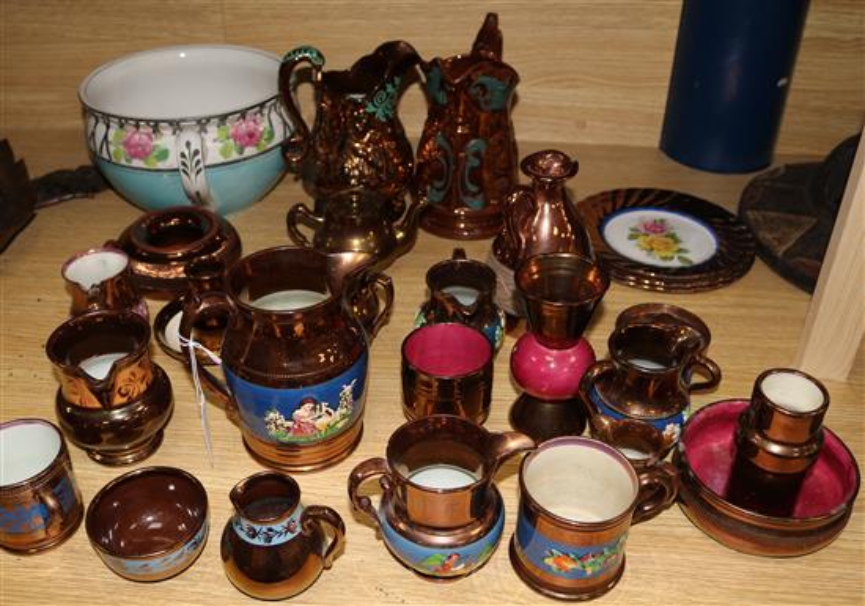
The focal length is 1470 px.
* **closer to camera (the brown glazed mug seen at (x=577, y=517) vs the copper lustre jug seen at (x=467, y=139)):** brown glazed mug
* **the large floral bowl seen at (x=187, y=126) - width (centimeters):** 21
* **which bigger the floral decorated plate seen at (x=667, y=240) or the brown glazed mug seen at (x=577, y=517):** floral decorated plate
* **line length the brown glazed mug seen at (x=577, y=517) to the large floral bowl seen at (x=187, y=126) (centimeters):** 55
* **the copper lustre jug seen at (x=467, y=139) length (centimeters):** 22
